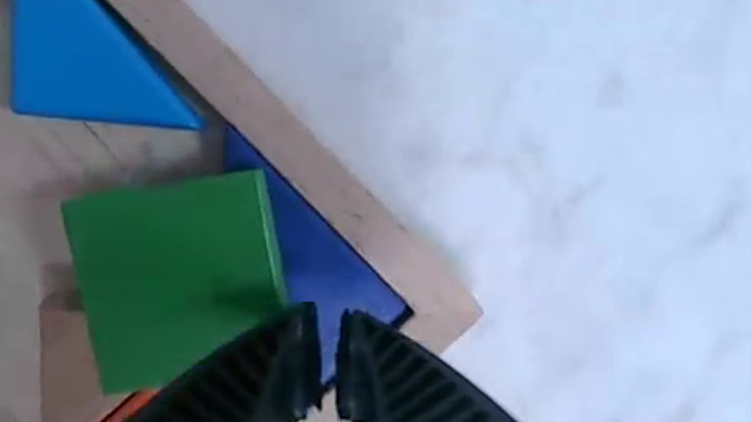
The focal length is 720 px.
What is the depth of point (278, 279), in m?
0.132
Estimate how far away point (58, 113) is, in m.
0.128
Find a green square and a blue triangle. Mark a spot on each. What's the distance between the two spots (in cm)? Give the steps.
Green square: at (172, 271), depth ≈ 13.1 cm
Blue triangle: at (77, 58), depth ≈ 12.6 cm
Gap across the image ≈ 4.0 cm
Depth gap = 13.1 - 12.6 = 0.5 cm
Total distance = √(gap across the image² + depth gap²) = √(4.0² + 0.5²) = 4.0 cm
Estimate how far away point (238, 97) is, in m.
0.130
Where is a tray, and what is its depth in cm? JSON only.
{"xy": [357, 227], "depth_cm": 13.5}
